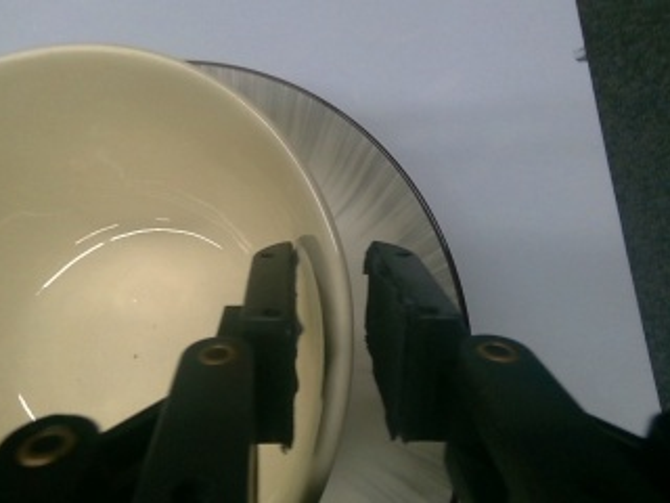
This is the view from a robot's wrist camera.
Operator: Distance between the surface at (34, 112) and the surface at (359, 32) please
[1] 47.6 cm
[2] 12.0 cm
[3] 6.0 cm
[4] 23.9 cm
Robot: 2
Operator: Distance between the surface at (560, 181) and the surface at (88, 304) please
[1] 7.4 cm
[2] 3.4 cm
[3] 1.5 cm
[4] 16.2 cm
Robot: 4
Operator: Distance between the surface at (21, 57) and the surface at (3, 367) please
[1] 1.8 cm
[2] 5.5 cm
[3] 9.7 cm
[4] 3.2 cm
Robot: 3
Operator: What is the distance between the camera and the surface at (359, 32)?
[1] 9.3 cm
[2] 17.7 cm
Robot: 2
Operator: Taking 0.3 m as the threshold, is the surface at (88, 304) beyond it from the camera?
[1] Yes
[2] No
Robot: 2
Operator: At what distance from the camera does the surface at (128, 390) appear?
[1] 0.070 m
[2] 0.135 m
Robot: 2
